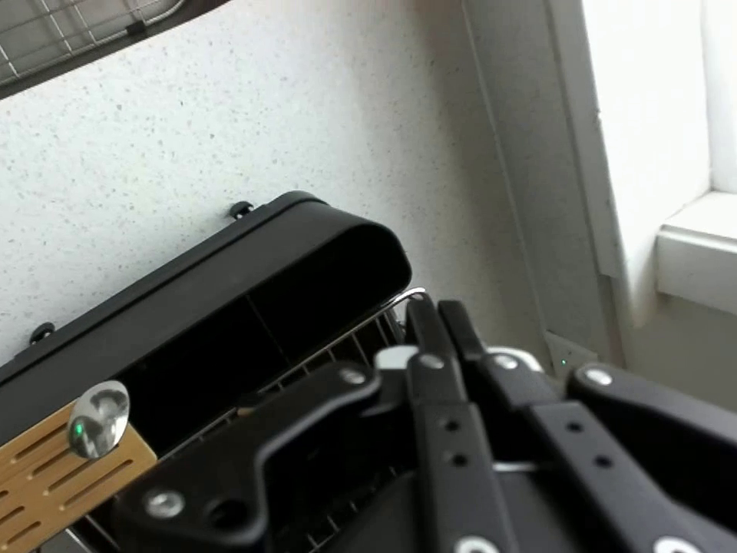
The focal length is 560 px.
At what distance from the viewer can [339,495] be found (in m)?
0.118

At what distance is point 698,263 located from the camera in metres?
0.483

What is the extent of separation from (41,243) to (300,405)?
414 mm

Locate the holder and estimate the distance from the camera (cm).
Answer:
(204, 285), 36.3 cm

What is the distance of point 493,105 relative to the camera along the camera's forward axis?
23.16 inches

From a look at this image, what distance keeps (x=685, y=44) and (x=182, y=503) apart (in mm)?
520

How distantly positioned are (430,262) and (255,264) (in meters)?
0.296

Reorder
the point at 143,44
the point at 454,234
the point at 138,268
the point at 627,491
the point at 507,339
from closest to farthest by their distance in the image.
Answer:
the point at 627,491, the point at 143,44, the point at 138,268, the point at 454,234, the point at 507,339

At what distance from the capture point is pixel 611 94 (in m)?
0.444

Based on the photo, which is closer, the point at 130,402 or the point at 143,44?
the point at 130,402

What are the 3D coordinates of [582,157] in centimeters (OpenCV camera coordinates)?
(19.1, -10.7, 52.0)

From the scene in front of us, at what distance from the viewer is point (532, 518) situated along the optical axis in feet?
0.283

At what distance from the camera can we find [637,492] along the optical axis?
81mm

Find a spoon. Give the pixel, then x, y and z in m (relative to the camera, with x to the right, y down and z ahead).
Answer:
[100,418], at (-0.137, 0.072, 0.278)

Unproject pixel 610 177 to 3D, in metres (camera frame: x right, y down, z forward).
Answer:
(0.194, -0.080, 0.469)

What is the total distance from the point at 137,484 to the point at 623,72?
46.4 cm

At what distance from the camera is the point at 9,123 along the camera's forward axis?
405 mm

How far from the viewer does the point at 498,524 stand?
2.91 inches

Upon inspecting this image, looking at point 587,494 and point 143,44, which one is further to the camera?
point 143,44
